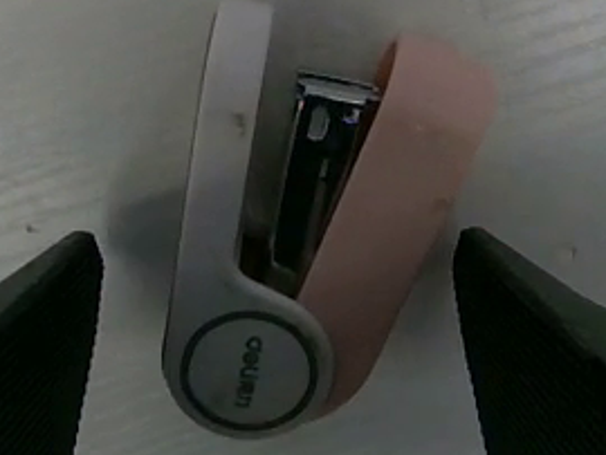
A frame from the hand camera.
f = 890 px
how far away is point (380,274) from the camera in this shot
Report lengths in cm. approx. 13.3 cm
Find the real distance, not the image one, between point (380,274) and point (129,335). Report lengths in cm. approx. 5.5 cm
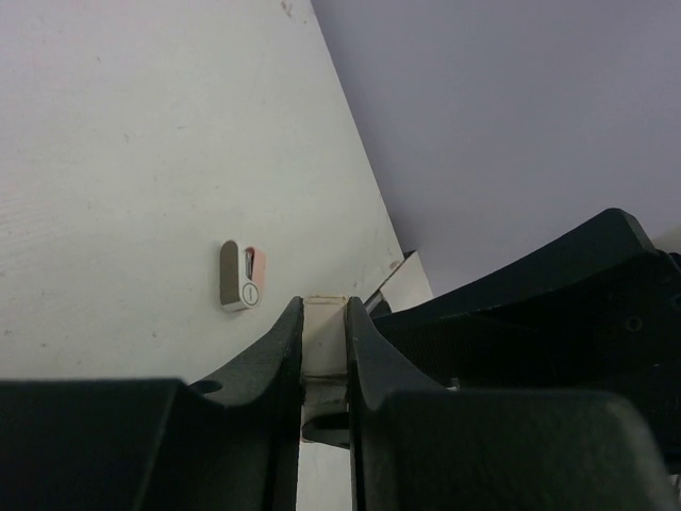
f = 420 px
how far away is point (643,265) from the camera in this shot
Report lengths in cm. approx. 12.7 cm
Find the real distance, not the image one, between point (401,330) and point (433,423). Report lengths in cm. approx. 11.8 cm
